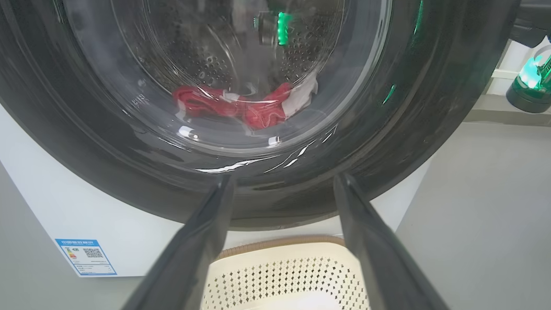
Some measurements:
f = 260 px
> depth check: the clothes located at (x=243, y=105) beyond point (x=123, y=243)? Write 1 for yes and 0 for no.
0
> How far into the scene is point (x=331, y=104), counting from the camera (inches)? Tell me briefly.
The camera is separated from point (x=331, y=104) by 12 inches.
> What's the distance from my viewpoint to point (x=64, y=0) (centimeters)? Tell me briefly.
From the lens, point (x=64, y=0) is about 22 centimeters away.
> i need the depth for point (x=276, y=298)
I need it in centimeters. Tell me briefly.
The z-distance from the camera to point (x=276, y=298) is 46 centimeters.
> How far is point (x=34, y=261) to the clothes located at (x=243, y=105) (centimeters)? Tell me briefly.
The real-world distance between point (x=34, y=261) and the clothes located at (x=243, y=105) is approximately 54 centimeters.
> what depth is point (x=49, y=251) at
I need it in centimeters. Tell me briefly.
Point (x=49, y=251) sits 52 centimeters from the camera.
